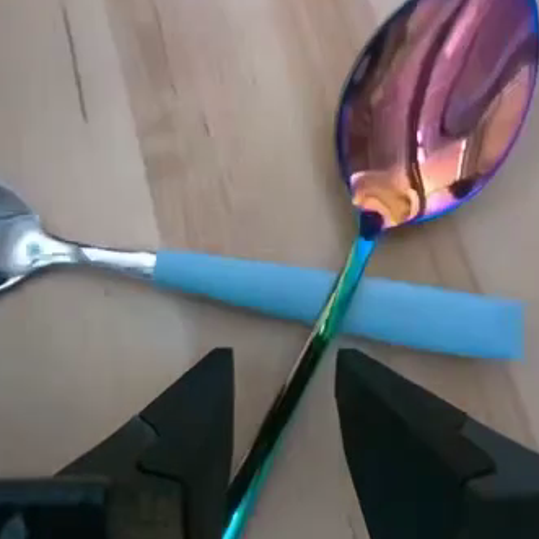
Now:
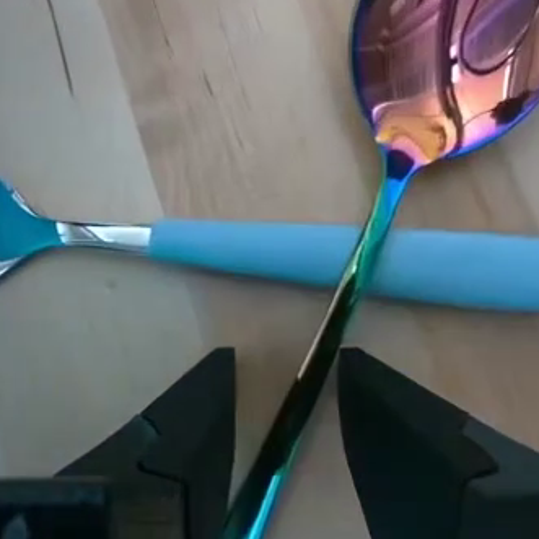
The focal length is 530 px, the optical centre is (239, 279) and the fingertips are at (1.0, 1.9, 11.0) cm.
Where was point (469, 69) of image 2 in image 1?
[431, 152]
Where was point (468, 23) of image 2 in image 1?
[432, 117]
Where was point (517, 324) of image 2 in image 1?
[460, 367]
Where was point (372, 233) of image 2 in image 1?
[346, 280]
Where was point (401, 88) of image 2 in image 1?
[376, 162]
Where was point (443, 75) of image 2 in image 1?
[411, 155]
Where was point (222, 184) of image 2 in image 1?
[214, 220]
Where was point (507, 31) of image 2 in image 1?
[460, 126]
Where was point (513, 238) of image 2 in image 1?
[461, 294]
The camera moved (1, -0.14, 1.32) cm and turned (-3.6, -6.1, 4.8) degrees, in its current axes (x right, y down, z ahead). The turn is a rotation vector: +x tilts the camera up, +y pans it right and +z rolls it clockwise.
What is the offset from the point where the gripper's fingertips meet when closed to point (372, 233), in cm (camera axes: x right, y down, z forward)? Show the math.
In image 1: (346, 280)
Lens distortion: small
Corrected for the turn = (346, 280) rotated by (3.6, 6.1, -4.8) degrees = (405, 235)
Disparity in x = 405 - 372 = 33 px
Pixels from centre = 405 - 239 = 166 px
Depth = (focal length * move right - pixels from centre * move ahead) / disparity = (530 * 1 - 166 * 1.32) / 33 = (530 - 219.12) / 33 = 310.88 / 33 = 9.4 cm
Right of the camera = (x - centre x) * depth / focal length = (372 - 239) * 9.4 / 530 = 2.4 cm
Down from the camera = (y - centre y) * depth / focal length = (233 - 279) * 9.4 / 530 = -0.8 cm
Offset = (right, down, depth) - fingertips = (2.4, -0.8, 9.4) - (1.0, 1.9, 11.0) = (1.4, -2.7, -1.6) cm
Between the fingers? no
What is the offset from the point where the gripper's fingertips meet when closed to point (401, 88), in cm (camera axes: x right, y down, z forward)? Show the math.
In image 1: (376, 162)
Lens distortion: small
Corrected for the turn = (376, 162) rotated by (3.6, 6.1, -4.8) degrees = (429, 108)
Disparity in x = 429 - 401 = 28 px
Pixels from centre = 429 - 239 = 190 px
Depth = (focal length * move right - pixels from centre * move ahead) / disparity = (530 * 1 - 190 * 1.32) / 28 = (530 - 250.8) / 28 = 279.2 / 28 = 10.0 cm
Right of the camera = (x - centre x) * depth / focal length = (401 - 239) * 10.0 / 530 = 3.1 cm
Down from the camera = (y - centre y) * depth / focal length = (88 - 279) * 10.0 / 530 = -3.6 cm
Offset = (right, down, depth) - fingertips = (3.1, -3.6, 10.0) - (1.0, 1.9, 11.0) = (2.1, -5.5, -1.0) cm
Between the fingers? no
